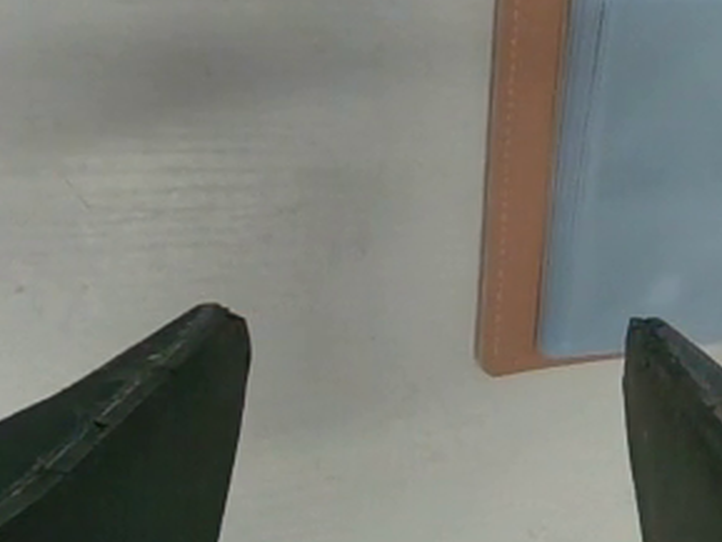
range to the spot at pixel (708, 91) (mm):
246
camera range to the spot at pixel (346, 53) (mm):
232
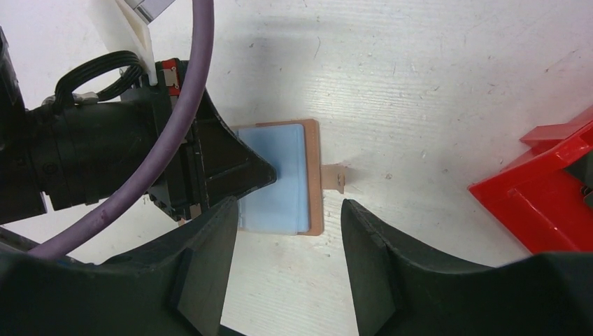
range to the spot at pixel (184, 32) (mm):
311
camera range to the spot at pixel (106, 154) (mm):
162
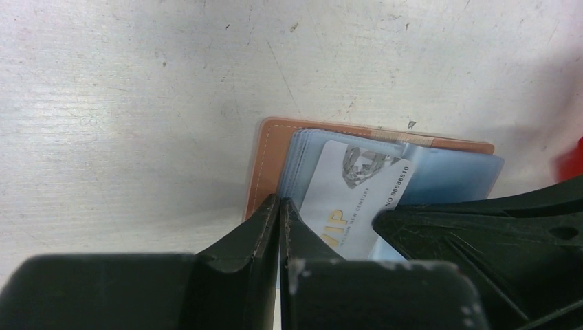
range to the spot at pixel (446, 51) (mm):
148
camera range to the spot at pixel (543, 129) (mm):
206
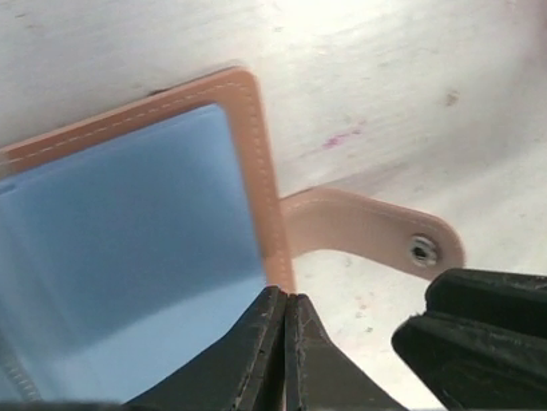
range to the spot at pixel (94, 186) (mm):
137
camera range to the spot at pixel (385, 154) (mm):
179
